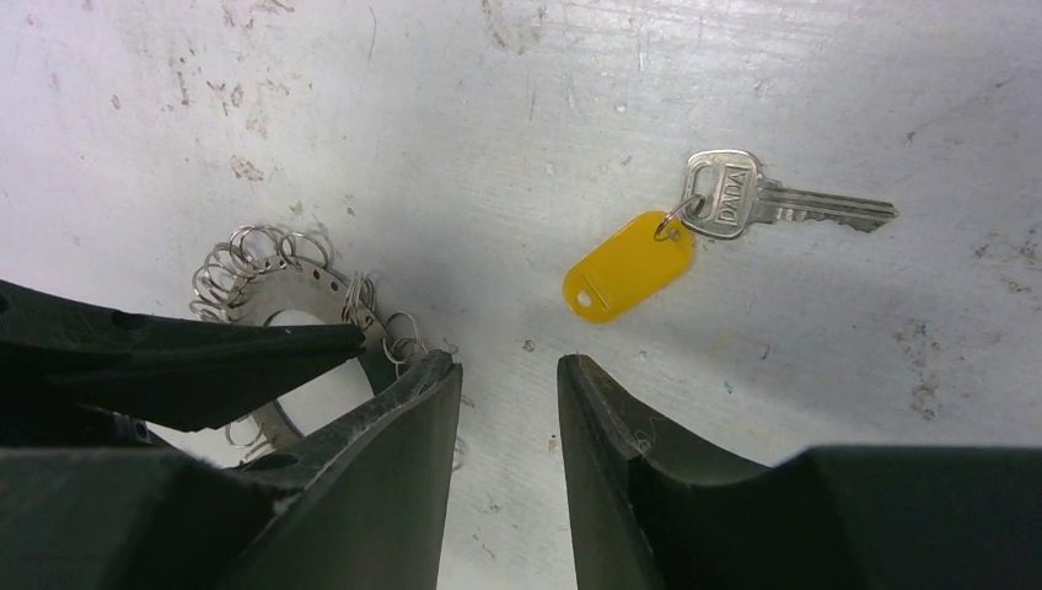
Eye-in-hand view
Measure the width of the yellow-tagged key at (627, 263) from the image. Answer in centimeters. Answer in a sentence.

In reality, the yellow-tagged key at (627, 263) is 2.2cm wide.

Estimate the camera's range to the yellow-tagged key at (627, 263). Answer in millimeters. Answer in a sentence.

Relative to the camera, the yellow-tagged key at (627, 263) sits at a depth of 171mm.

